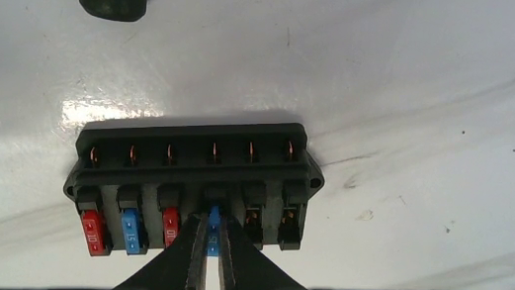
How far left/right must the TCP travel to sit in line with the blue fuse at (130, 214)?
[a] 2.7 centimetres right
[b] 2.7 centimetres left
[b] 2.7 centimetres left
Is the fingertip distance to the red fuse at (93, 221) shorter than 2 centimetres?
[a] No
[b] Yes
[a] No
